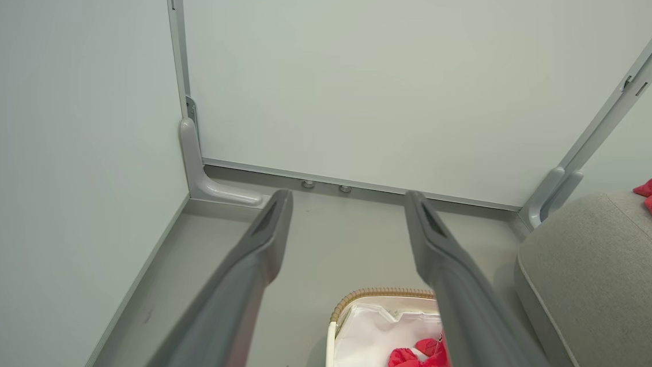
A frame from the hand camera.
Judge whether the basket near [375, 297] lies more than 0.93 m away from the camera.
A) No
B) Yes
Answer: A) No
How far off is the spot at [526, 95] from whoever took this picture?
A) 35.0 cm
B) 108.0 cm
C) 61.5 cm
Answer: C) 61.5 cm
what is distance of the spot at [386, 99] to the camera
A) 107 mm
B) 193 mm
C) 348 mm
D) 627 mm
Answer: D) 627 mm
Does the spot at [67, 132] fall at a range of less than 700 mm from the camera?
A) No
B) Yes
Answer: B) Yes
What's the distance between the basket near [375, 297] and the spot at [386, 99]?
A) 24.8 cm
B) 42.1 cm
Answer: B) 42.1 cm
